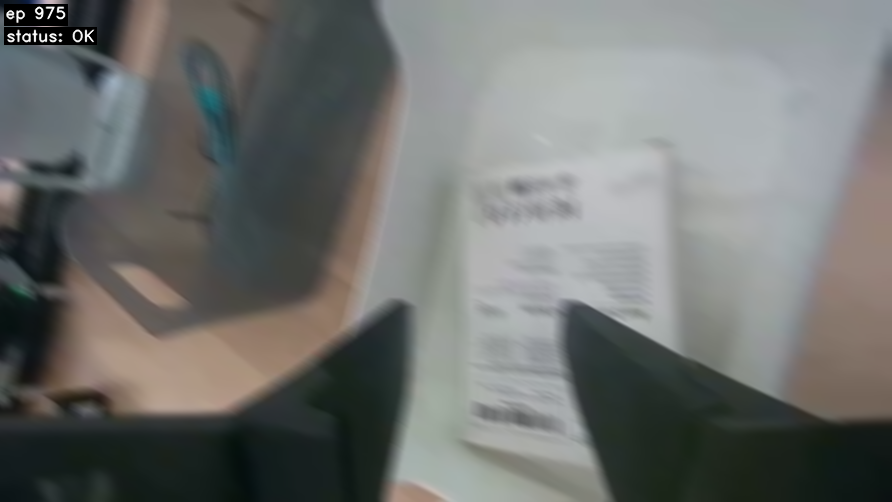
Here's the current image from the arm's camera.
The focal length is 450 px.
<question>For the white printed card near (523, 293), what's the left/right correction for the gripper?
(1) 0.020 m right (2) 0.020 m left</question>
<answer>1</answer>
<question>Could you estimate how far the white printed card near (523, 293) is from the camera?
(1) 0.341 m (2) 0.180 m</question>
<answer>2</answer>
